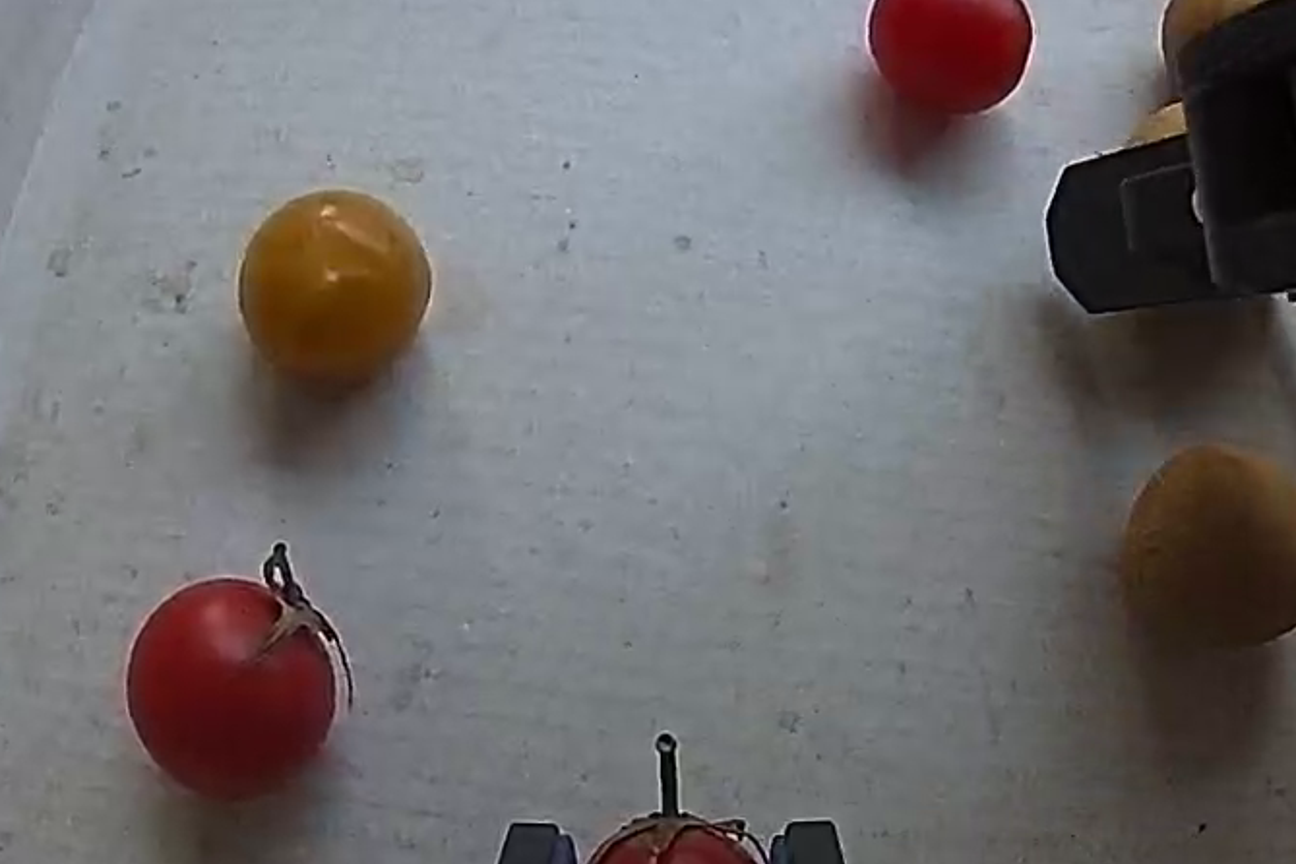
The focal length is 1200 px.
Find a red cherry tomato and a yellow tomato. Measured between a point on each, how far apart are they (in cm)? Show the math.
Red cherry tomato: pixel (233, 667), depth ≈ 11.2 cm
Yellow tomato: pixel (339, 274), depth ≈ 12.4 cm
Gap across the image ≈ 4.2 cm
Depth gap = 12.4 − 11.2 = 1.2 cm
Distance = √(gap across the image² + depth gap²) = √(4.2² + 1.2²) = 4.4 cm
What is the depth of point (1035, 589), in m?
0.139
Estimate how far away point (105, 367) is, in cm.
13.9
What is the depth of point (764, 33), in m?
0.156
